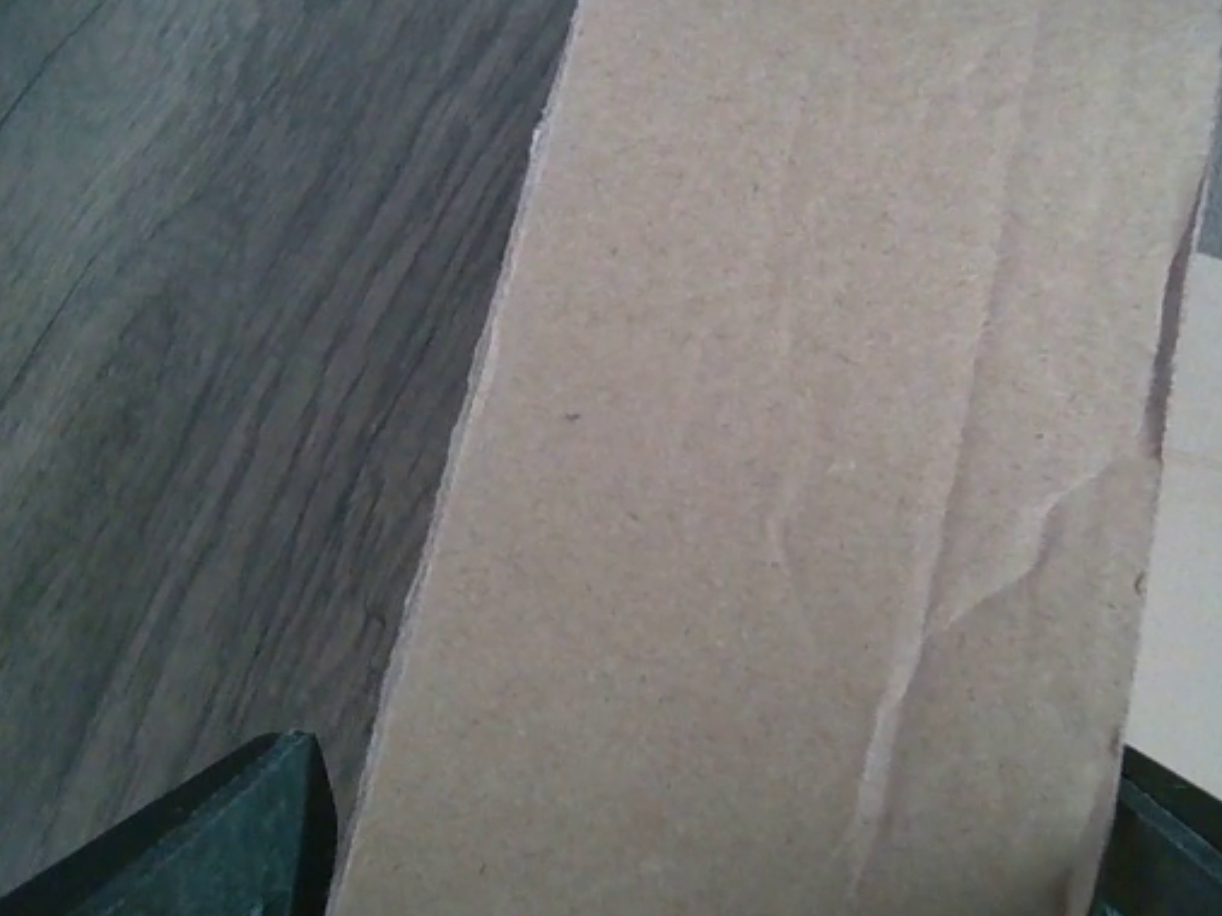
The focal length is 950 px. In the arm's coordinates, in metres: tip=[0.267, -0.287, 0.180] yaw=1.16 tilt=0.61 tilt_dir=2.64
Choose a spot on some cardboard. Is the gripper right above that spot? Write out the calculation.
Cardboard: at (753, 712)
Spot straight below the gripper: (680, 786)
Offset right in the picture ≈ 0.005 m
Offset up in the picture ≈ 0.009 m
Picture right, in the arm's axes = (cos(yaw), sin(yaw)) = (cos(1.16), sin(1.16)) = (0.399, 0.917)
Picture up, in the arm's axes = (-sin(yaw), cos(yaw)) = (-0.917, 0.399)
Move = offset right · picture right + offset up · picture up = 0.005 · (0.399, 0.917) + 0.009 · (-0.917, 0.399) = (-0.006, 0.008) m
Goal = tip + move = (0.267, -0.287) + (-0.006, 0.008) = (0.261, -0.279) m
Distance to move = √((-0.006)² + 0.008²) = 0.010 m
Lined up (within 0.02 m)? 0.010 < 0.02, so yes
